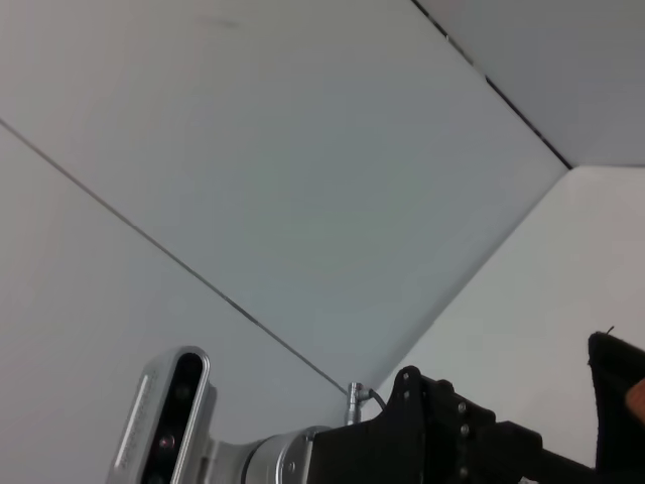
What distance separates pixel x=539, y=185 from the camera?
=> 788 millimetres
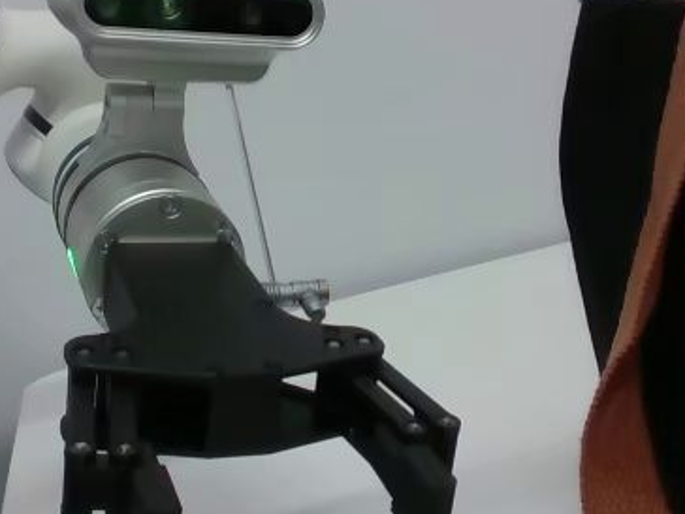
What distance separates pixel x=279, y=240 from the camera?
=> 835 millimetres
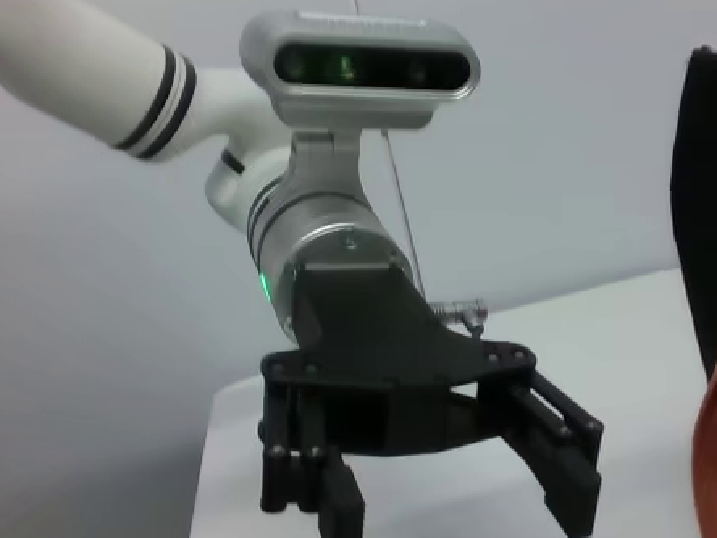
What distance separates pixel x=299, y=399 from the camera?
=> 338 millimetres
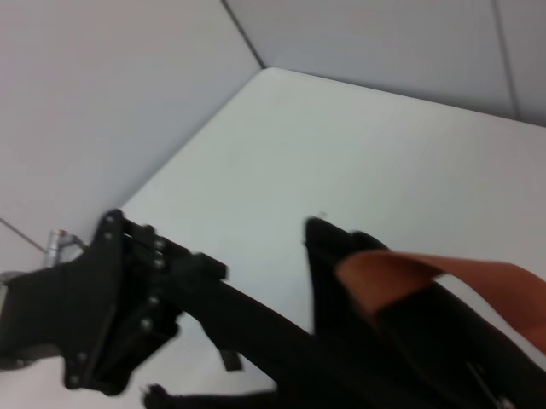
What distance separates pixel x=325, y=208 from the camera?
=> 530 millimetres
